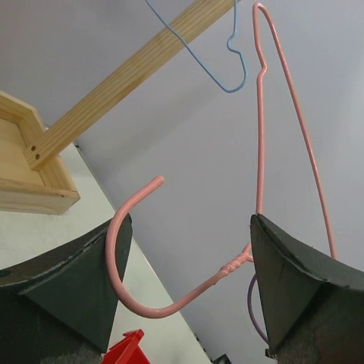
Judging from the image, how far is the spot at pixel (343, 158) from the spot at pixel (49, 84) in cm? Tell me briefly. Somewhere around 68.5 cm.
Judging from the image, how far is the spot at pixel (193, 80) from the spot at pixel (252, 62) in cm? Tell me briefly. Somewhere around 15.8 cm.
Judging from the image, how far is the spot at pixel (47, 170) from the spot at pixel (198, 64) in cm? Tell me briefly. Somewhere around 47.0 cm.
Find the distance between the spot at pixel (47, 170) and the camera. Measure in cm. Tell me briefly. Around 57.6 cm.
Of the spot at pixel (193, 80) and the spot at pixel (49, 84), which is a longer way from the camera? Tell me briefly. The spot at pixel (193, 80) is the more distant one.
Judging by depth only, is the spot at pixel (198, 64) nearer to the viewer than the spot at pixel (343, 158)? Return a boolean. False
